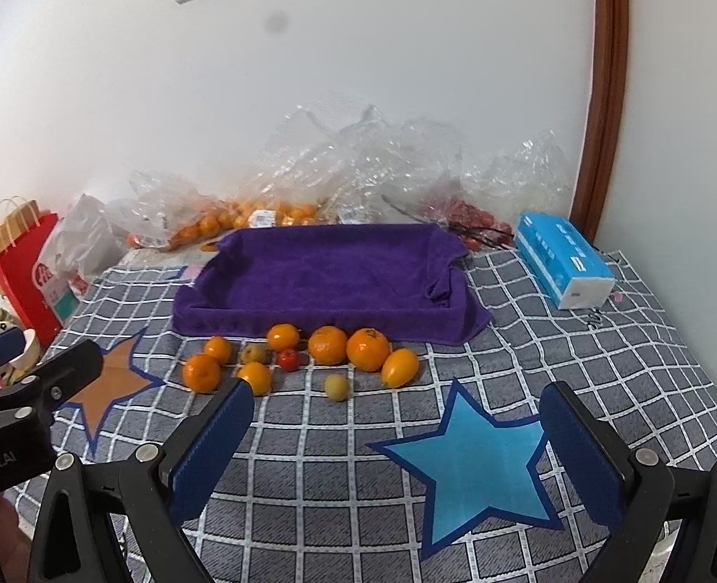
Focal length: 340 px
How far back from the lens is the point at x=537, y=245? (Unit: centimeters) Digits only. 42.6
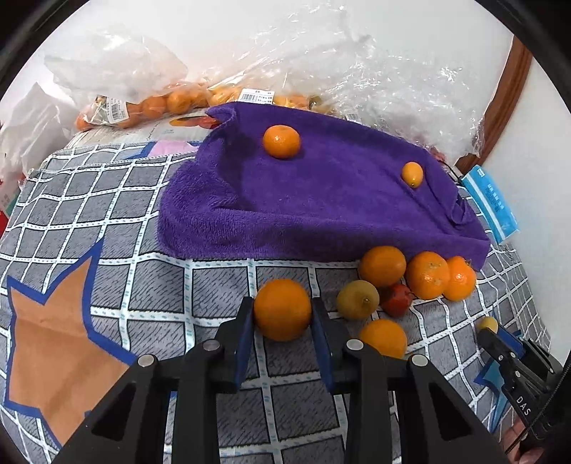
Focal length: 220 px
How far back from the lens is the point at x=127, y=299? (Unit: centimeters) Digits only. 10.7
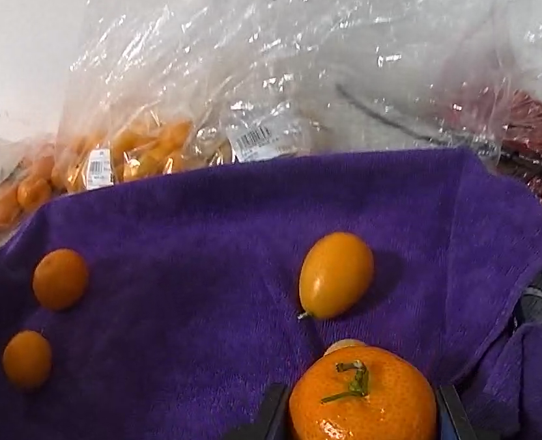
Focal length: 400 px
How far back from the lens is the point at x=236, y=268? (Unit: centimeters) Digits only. 22.6
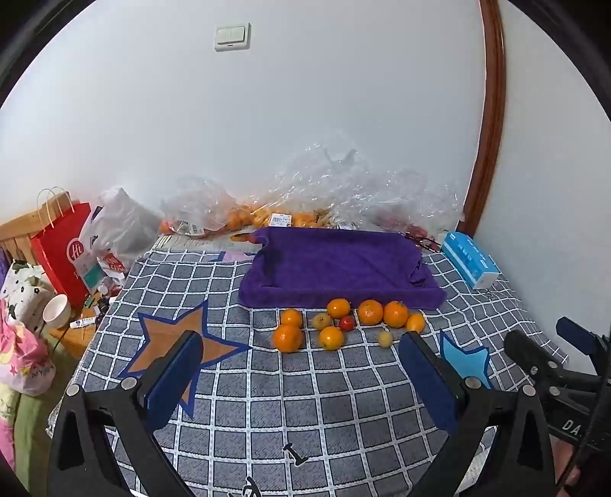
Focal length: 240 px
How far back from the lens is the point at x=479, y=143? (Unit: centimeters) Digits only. 53.6
